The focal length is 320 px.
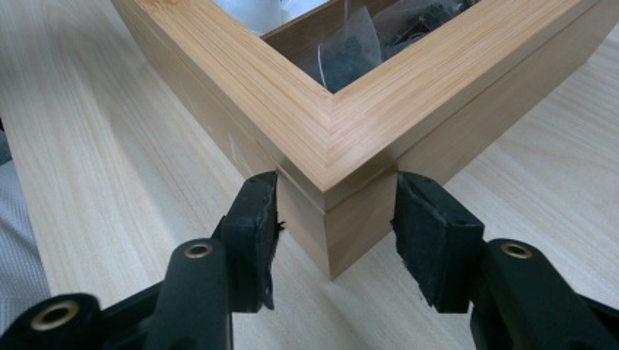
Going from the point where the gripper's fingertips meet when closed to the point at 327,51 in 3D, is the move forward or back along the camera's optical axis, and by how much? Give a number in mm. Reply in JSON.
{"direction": "forward", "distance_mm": 36}

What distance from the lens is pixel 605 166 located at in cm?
17.0

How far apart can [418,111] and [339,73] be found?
0.232 feet

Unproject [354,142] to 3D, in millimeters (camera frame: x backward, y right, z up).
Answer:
(-75, 11, 8)

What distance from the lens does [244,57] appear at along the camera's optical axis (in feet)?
0.30

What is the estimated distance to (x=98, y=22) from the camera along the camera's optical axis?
294 mm

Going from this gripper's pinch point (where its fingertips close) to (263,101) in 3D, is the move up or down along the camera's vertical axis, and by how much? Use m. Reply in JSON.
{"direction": "up", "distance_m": 0.025}

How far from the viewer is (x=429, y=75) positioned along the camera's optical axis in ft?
0.28

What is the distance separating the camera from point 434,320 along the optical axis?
0.14 meters

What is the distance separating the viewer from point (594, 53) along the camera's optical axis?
0.716ft

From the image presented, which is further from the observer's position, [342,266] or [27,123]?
[27,123]

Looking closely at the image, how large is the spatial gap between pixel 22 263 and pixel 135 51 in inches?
7.30

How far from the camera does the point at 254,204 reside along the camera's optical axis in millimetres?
75

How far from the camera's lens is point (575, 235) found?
0.498 feet

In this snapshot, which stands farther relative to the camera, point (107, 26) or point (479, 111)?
point (107, 26)

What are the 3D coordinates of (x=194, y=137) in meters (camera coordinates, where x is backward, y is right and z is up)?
(-0.207, -0.074, 0.024)

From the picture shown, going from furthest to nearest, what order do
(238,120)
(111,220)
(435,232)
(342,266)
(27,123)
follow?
(27,123) > (111,220) > (342,266) > (238,120) > (435,232)

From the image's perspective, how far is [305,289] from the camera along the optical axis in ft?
0.49

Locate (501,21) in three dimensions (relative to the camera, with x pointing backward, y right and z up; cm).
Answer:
(-9.4, 5.8, 4.6)

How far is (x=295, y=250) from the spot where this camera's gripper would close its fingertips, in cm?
5.9

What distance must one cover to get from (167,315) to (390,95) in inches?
2.88

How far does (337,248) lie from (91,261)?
0.14m

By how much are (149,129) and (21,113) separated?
4.28 inches

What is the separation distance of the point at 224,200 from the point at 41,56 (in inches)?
9.32

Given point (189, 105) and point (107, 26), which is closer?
point (189, 105)

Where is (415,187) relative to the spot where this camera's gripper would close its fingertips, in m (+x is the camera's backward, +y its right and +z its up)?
(0.028, 0.020, 0.003)

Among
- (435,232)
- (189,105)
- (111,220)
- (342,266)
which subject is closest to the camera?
(435,232)
